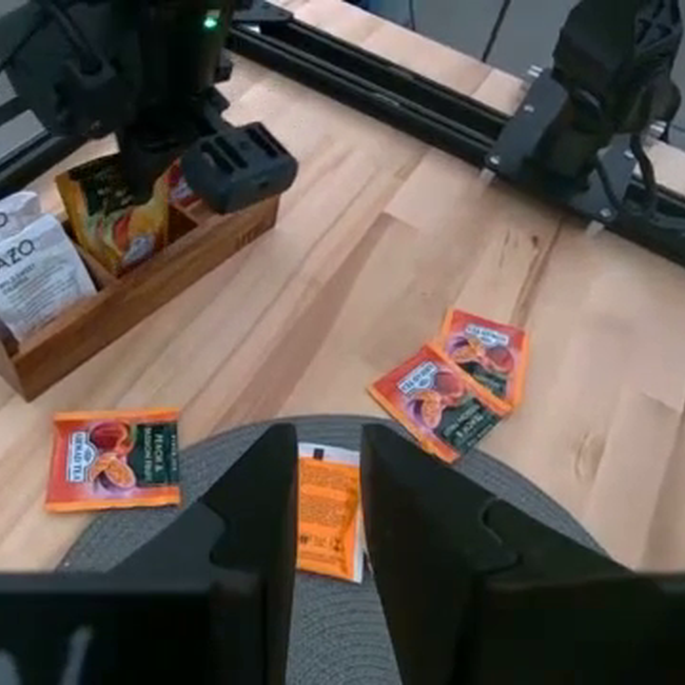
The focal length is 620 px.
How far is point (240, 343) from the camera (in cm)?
43.9
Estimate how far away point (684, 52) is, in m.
2.627
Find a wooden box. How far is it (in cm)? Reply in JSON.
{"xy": [208, 236], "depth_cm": 43.8}
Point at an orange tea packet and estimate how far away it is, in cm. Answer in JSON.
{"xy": [115, 446], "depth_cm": 37.7}
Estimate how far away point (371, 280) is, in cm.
49.0
